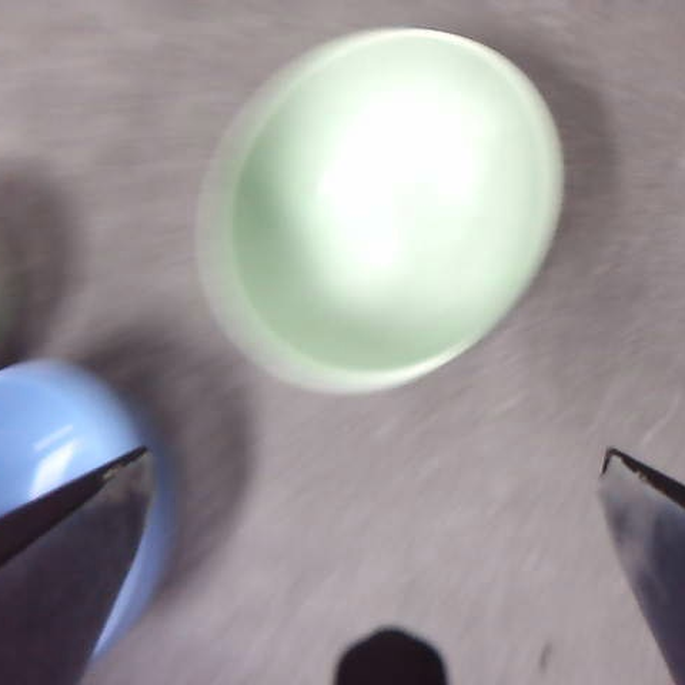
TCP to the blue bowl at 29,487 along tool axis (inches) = 6
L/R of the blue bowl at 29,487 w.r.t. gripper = left
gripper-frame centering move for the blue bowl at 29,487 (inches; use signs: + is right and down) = (-7, 5)
